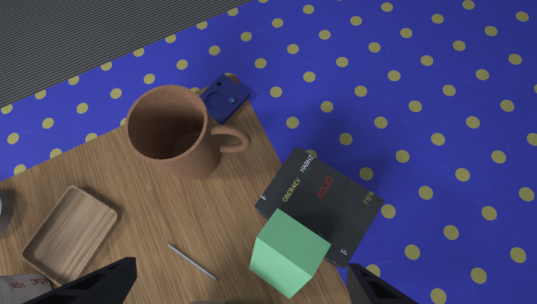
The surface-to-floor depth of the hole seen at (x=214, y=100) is 0.4 cm.
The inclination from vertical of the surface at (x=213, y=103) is 90°.
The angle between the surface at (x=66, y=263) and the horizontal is 0°.
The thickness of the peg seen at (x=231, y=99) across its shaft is 0.8 cm.
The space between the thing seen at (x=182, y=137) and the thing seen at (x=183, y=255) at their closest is 8.4 cm.
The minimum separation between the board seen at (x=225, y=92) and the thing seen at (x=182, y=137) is 1.5 cm.
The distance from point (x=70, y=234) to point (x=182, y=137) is 18.9 cm.
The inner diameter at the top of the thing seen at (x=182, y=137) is 8.1 cm.
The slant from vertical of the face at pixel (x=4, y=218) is 0°.
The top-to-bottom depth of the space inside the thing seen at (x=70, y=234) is 0.8 cm.
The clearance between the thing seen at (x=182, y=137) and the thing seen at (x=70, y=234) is 8.6 cm.
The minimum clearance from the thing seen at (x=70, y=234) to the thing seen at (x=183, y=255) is 7.4 cm.
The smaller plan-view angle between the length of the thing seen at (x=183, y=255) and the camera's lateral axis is 33°.
